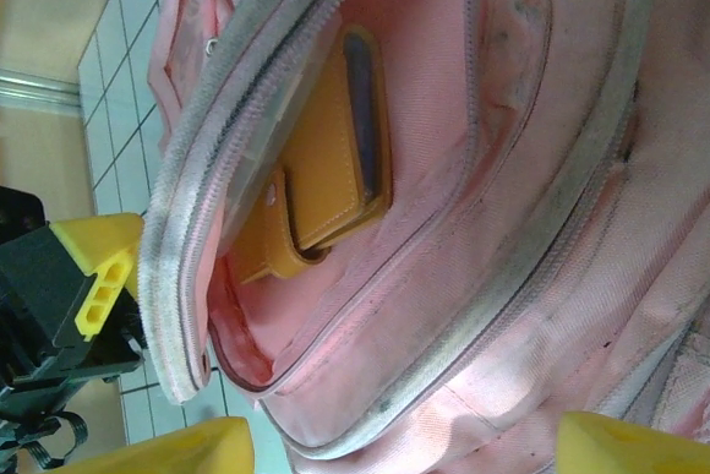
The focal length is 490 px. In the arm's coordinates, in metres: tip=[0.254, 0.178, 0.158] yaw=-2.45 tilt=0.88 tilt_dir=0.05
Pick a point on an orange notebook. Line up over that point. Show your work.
Orange notebook: at (332, 147)
Where the gripper would land: (577, 373)
Error right in the image ≈ -0.064 m
Error up in the image ≈ 0.075 m
Image right, in the arm's axes = (cos(yaw), sin(yaw)) = (cos(-2.45), sin(-2.45)) = (-0.770, -0.638)
Image up, in the arm's axes = (-sin(yaw), cos(yaw)) = (0.638, -0.770)
Move = error right × image right + error up × image up = -0.064 × (-0.770, -0.638) + 0.075 × (0.638, -0.770) = (0.097, -0.017) m
New position = tip + move = (0.254, 0.178) + (0.097, -0.017) = (0.351, 0.161) m
Length of the move = √(0.097² + (-0.017)²) = 0.098 m
Already lined up (within 0.02 m)? 0.098 ≥ 0.02, so no
